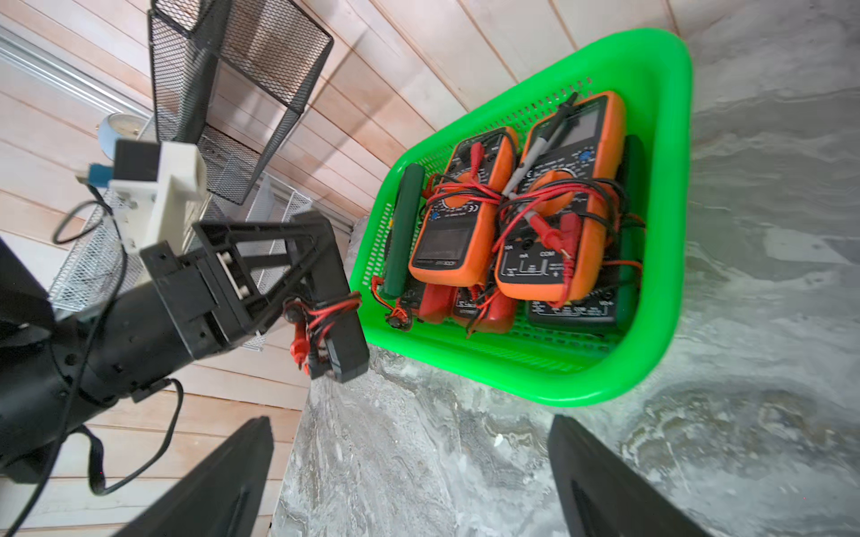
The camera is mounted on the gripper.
Q: fingertips—the basket located at <674, 117> distance?
A: 22.6 centimetres
